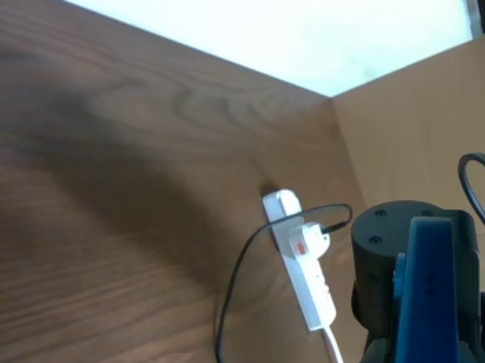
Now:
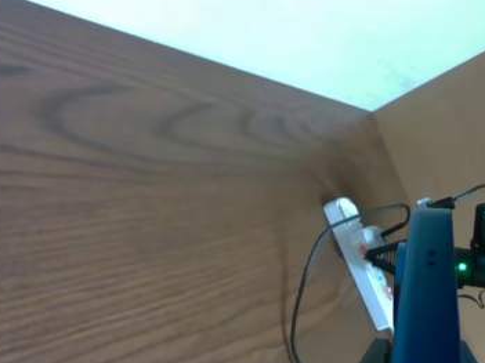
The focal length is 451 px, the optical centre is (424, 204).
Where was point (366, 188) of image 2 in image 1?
[314, 179]
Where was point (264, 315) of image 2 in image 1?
[178, 316]
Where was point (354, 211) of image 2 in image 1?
[296, 207]
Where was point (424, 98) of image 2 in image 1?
[386, 90]
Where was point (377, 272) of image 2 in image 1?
[315, 271]
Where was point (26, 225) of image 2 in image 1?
out of view
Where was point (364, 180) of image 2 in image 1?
[311, 170]
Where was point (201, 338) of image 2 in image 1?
[94, 344]
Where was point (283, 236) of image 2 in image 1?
[212, 229]
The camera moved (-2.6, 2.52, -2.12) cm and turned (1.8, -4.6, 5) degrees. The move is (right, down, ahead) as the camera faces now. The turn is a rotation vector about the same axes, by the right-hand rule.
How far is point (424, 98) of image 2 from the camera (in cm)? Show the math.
In image 1: (386, 90)
Lens distortion: small
Corrected for the turn = (386, 90) rotated by (-1.8, 4.6, -5) degrees = (413, 108)
Disparity in x = 413 − 424 = -11 px
Pixels from centre = 413 − 424 = -11 px
Depth = (focal length × move right − pixels from centre × move ahead) ÷ disparity = (451 × (-2.6) − (-11) × (-2.12)) ÷ (-11) = (-1172.6 − 23.32) ÷ (-11) = -1195.92 ÷ (-11) = 108.7 cm
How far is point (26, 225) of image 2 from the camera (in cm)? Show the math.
In image 1: out of view, so can't triangulate
Estimated depth ≈ 29.2 cm
